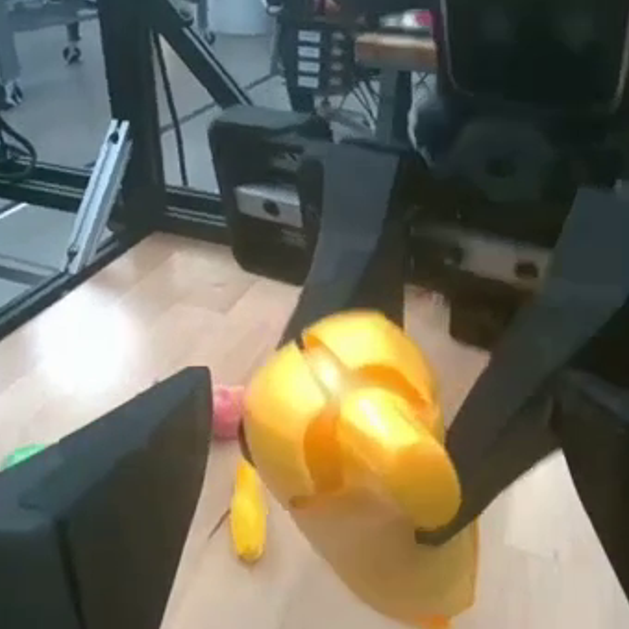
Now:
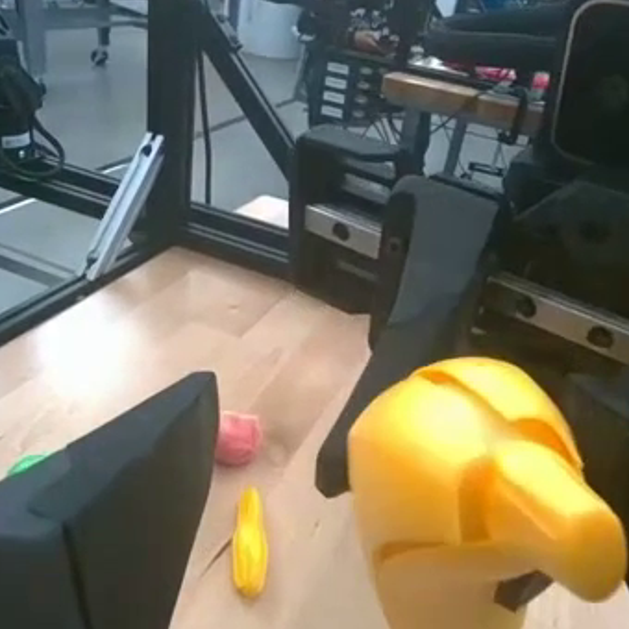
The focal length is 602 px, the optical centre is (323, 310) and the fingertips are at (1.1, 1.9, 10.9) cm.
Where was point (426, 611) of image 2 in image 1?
[362, 559]
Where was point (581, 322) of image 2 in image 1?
[507, 260]
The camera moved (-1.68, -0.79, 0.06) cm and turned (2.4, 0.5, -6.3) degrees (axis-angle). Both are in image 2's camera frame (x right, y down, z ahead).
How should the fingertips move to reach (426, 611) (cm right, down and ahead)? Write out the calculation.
Same point in image 1: (362, 559)
Lens distortion: small
Without the rotation = (362, 559) rotated by (-2.4, -0.5, 6.3) degrees = (328, 591)
Shift in x = 328 − 426 = -98 px
Pixels from centre = 328 − 323 = 5 px
Depth = (focal length × move right − pixels from centre × move ahead) ÷ shift = (602 × (-1.68) − 5 × 0.06) ÷ (-98) = (-1011.36 − 0.3) ÷ (-98) = -1011.66 ÷ (-98) = 10.3 cm
Right of the camera = (x − centre x) × depth ÷ focal length = (426 − 323) × 10.3 ÷ 602 = 1.8 cm
Down from the camera = (y − centre y) × depth ÷ focal length = (611 − 310) × 10.3 ÷ 602 = 5.2 cm
Offset = (right, down, depth) − fingertips = (1.8, 5.2, 10.3) − (1.1, 1.9, 10.9) = (0.7, 3.3, -0.6) cm
Is that point where the fingertips would close? no
